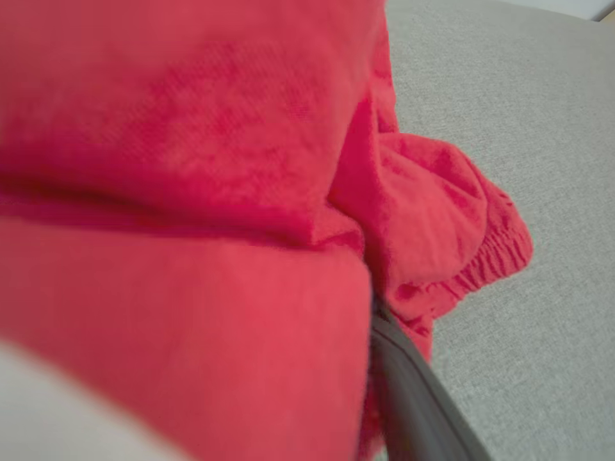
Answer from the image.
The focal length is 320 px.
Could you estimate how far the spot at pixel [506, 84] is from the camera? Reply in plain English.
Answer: From where the picture was taken, the spot at pixel [506, 84] is about 215 millimeters away.
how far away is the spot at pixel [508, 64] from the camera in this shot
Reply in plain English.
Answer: The camera is separated from the spot at pixel [508, 64] by 231 millimeters.
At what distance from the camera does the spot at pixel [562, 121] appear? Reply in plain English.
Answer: The distance between the camera and the spot at pixel [562, 121] comes out to 219 millimeters.
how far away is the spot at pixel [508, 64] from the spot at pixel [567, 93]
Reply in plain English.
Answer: The spot at pixel [508, 64] lies at a distance from the spot at pixel [567, 93] of about 54 millimeters.
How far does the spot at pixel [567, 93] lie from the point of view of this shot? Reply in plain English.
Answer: The camera sees the spot at pixel [567, 93] at a depth of 241 millimeters.
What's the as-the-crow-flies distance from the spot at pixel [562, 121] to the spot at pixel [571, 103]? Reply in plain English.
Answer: The straight-line distance between the spot at pixel [562, 121] and the spot at pixel [571, 103] is 32 millimeters.
